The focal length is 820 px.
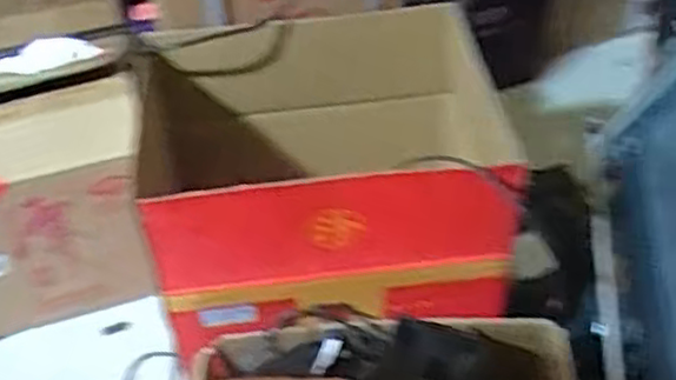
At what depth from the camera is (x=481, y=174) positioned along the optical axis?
2.543 ft

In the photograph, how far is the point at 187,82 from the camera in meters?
1.012

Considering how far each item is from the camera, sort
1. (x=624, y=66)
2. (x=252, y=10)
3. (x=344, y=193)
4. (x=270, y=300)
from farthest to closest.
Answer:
1. (x=624, y=66)
2. (x=252, y=10)
3. (x=270, y=300)
4. (x=344, y=193)

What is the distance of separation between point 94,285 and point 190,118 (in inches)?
10.73

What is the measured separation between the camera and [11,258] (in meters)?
1.061

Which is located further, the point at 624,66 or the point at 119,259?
the point at 624,66

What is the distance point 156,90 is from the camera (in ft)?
3.291

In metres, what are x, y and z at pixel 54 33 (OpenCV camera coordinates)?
(-0.377, -0.209, 1.074)

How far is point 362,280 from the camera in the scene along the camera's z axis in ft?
2.916

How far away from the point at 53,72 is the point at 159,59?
0.654 feet

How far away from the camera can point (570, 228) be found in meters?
1.201

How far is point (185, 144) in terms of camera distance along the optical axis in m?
1.056

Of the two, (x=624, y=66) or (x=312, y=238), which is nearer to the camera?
(x=312, y=238)

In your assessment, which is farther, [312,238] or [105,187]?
[105,187]

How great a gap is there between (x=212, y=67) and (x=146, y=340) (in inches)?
16.68

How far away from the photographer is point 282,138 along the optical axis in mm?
1084

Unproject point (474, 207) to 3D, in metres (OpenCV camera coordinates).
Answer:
(0.129, 0.017, 0.775)

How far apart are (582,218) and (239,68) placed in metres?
0.538

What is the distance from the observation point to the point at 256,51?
97.2cm

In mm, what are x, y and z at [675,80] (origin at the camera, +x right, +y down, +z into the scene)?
(386, -125, 940)

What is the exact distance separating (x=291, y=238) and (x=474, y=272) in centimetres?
20.5

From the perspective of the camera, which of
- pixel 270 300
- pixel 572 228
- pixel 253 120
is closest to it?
pixel 270 300

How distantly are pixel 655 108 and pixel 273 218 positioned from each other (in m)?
0.463
